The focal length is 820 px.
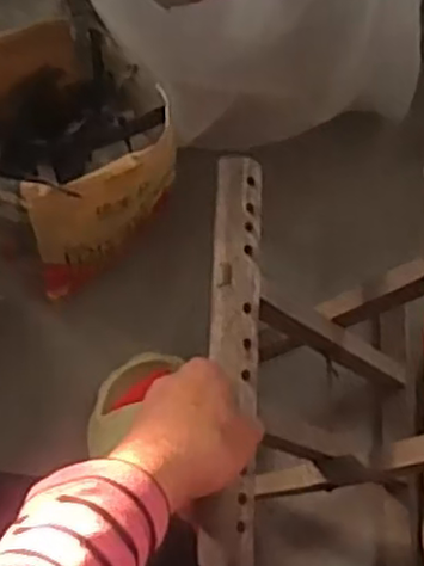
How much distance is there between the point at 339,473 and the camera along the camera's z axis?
2.028 ft

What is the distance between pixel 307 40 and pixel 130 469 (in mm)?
455

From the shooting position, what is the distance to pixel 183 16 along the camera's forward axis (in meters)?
0.646

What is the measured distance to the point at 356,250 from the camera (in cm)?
87.3

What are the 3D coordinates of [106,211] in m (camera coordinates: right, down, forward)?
(-0.091, -0.062, 0.715)

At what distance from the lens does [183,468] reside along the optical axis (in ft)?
1.389

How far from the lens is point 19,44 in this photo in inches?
28.80

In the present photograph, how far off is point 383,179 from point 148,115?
31.6 cm

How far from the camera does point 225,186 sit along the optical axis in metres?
0.581

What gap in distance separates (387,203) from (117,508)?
1.908 feet

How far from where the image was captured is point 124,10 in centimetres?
64.6

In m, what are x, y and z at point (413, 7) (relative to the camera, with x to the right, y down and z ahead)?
(0.168, -0.229, 0.665)

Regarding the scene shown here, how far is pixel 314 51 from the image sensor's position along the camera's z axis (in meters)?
0.729

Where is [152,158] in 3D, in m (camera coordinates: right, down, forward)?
(-0.050, -0.106, 0.690)

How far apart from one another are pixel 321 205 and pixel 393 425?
0.250m

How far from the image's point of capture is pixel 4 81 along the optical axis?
0.760m
